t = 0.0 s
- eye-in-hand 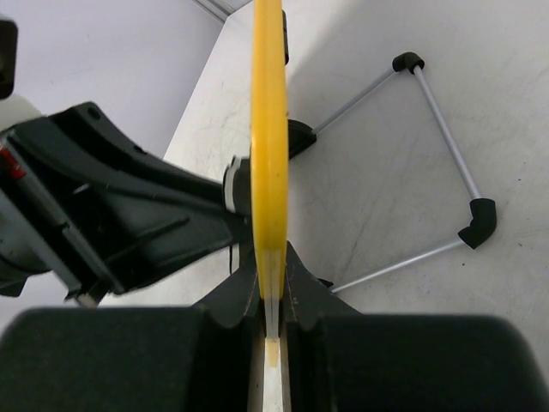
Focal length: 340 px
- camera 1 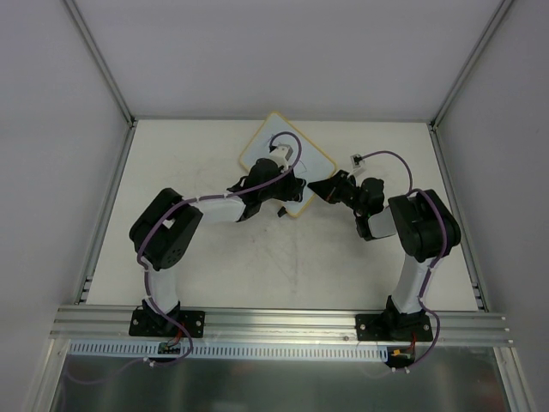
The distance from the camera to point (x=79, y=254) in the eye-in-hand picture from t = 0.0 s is 0.170 m.
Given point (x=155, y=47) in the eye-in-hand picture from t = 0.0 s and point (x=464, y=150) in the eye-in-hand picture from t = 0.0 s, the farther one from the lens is point (x=155, y=47) in the eye-in-hand picture from t = 0.0 s.
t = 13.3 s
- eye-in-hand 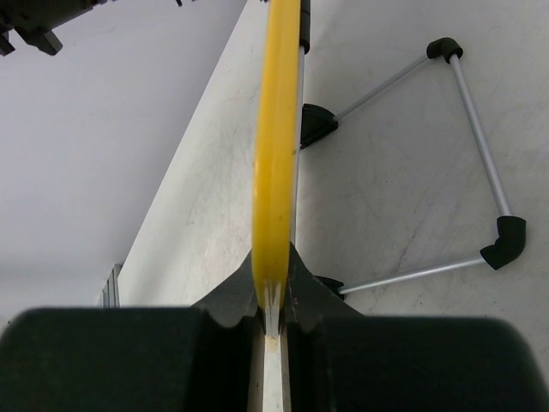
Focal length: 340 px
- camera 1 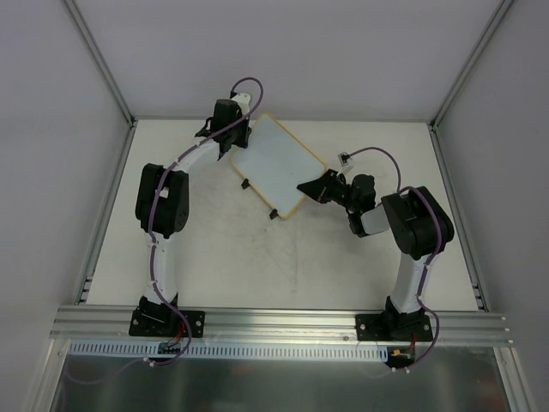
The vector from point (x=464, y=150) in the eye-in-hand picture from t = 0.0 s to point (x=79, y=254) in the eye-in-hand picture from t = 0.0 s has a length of 0.215 m.
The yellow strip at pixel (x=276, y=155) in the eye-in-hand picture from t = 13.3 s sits 0.072 m from the camera.
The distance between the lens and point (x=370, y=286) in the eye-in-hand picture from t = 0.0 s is 0.205 m.
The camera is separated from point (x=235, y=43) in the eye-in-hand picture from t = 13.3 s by 0.627 m.
